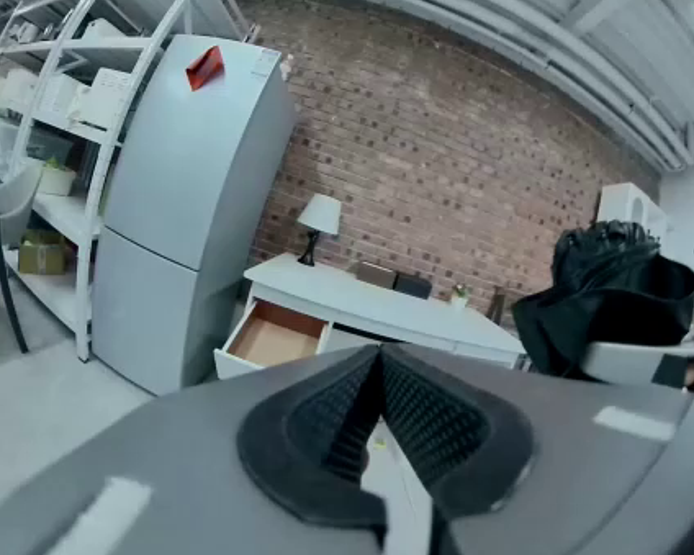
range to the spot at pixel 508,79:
117.1 cm
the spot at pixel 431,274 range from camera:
148.5 cm
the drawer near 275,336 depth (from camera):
101.4 cm
